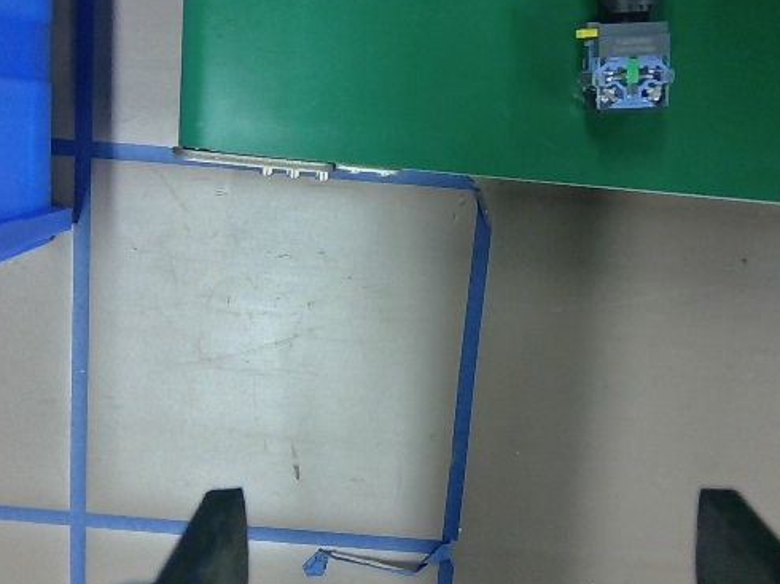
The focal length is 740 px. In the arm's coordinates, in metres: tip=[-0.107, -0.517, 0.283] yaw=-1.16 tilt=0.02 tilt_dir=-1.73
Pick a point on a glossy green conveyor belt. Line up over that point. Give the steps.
Glossy green conveyor belt: pixel (387, 3)
Where the gripper would land: (438, 273)
Error right in the picture ~ -0.024 m
Error up in the picture ~ 0.147 m
Picture right, in the arm's axes = (cos(yaw), sin(yaw)) = (cos(-1.16), sin(-1.16)) = (0.399, -0.917)
Picture up, in the arm's axes = (-sin(yaw), cos(yaw)) = (0.917, 0.399)
Move = error right * picture right + error up * picture up = -0.024 * (0.399, -0.917) + 0.147 * (0.917, 0.399) = (0.125, 0.081) m
Goal = tip + move = (-0.107, -0.517) + (0.125, 0.081) = (0.018, -0.436) m
Distance to move = sqrt(0.125**2 + 0.081**2) = 0.149 m
Lined up before the move (within 0.02 m)? 0.149 >= 0.02, so no
